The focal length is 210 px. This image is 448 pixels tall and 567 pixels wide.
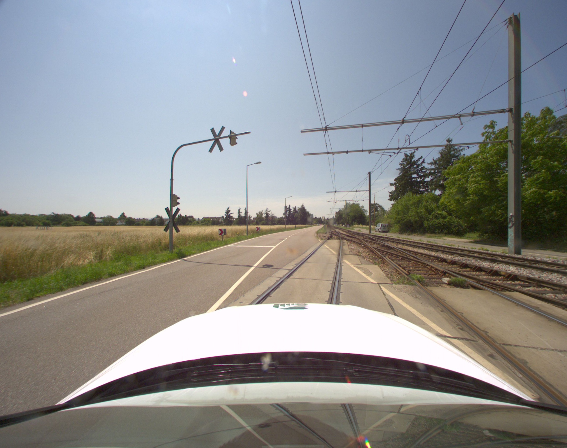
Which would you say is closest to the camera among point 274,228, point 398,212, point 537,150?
point 537,150

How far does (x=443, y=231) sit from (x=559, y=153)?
14117 mm

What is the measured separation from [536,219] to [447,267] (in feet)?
45.9

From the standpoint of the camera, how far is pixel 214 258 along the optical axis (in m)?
9.62

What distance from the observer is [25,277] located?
18.1 feet

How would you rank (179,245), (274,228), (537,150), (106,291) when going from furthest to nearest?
(274,228)
(537,150)
(179,245)
(106,291)

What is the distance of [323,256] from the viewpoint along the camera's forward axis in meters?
10.2

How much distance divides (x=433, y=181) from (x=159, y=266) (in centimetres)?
5989

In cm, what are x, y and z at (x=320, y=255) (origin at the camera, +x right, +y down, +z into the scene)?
(165, 161, 1048)

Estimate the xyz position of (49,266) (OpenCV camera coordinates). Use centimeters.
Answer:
(-696, 126, 620)

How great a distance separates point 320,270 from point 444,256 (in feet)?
24.8

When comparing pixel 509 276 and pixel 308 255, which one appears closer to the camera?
pixel 509 276

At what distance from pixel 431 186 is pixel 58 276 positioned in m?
59.7

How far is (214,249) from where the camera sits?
1275 cm

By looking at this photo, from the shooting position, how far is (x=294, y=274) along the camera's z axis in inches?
268

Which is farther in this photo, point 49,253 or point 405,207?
point 405,207

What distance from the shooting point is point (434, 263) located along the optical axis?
9.03m

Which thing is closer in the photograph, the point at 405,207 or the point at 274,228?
the point at 405,207

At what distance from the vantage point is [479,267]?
7.63 metres

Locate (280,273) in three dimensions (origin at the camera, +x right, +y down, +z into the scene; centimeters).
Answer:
(-24, 159, 678)

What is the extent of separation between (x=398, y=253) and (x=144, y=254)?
40.6ft

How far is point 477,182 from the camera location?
17.5m

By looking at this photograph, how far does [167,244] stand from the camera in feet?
38.4
